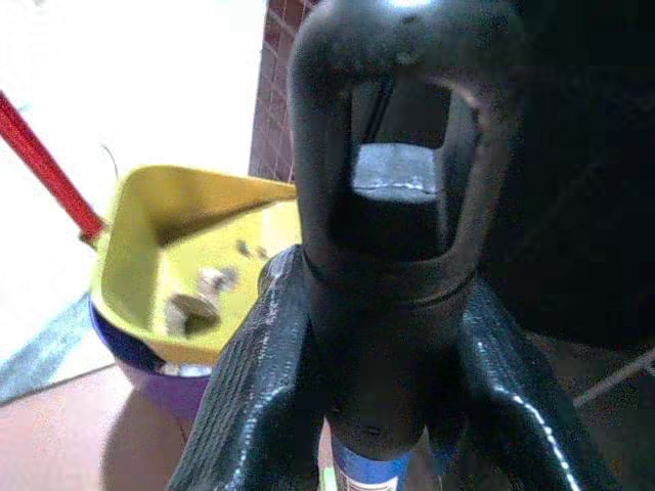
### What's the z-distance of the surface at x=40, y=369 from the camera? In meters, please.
0.748

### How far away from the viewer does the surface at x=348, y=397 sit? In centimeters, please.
7.0

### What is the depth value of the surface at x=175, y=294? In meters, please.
0.539

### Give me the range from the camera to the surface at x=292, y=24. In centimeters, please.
57.2

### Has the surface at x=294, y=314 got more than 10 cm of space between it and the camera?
No.

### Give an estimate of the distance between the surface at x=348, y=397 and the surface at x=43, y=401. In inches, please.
33.5

